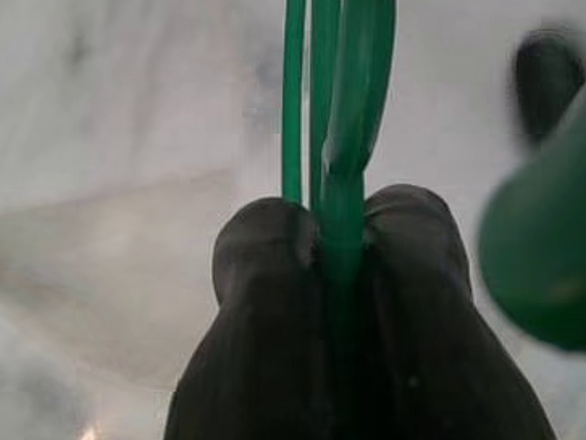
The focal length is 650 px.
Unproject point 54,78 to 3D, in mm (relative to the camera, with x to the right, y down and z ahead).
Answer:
(-262, -157, 697)

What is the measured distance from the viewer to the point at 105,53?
0.672 m

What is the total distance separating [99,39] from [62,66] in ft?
0.186

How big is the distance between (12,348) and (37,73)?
0.323m

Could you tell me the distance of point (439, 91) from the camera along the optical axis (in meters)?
0.604

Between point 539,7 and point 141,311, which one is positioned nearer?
point 539,7

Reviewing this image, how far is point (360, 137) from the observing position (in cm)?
7.6

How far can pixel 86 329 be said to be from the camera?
28.90 inches

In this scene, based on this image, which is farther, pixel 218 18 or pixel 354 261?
pixel 218 18

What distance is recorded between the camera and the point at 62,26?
0.682 metres

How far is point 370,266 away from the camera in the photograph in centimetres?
7.8

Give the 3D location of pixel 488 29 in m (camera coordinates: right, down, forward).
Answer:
(0.181, -0.175, 0.579)

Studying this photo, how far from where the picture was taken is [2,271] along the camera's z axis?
2.466 feet

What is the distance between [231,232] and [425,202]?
0.028 metres

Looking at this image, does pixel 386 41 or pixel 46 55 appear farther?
pixel 46 55

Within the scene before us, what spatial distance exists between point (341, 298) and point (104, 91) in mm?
652

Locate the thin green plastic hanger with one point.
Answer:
[341, 15]

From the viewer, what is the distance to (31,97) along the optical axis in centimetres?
71.2
